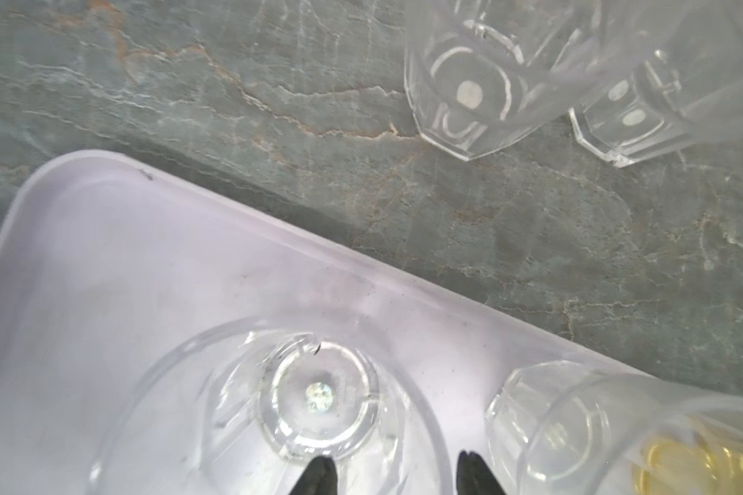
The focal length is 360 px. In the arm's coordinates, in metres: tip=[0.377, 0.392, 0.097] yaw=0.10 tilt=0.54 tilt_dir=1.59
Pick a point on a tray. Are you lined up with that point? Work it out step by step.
Tray: pixel (127, 260)
Going straight down, the gripper lands at: (382, 391)
Error right in the picture ≈ -0.119 m
Error up in the picture ≈ 0.059 m
Picture right, in the arm's axes = (cos(yaw), sin(yaw)) = (cos(0.10), sin(0.10)) = (0.995, 0.100)
Picture up, in the arm's axes = (-sin(yaw), cos(yaw)) = (-0.100, 0.995)
Move = error right × picture right + error up × picture up = -0.119 × (0.995, 0.100) + 0.059 × (-0.100, 0.995) = (-0.124, 0.047) m
Goal = tip + move = (0.377, 0.392) + (-0.124, 0.047) = (0.253, 0.439) m
Distance to move = √((-0.124)² + 0.047²) = 0.133 m
Lined up (within 0.02 m)? 0.133 ≥ 0.02, so no
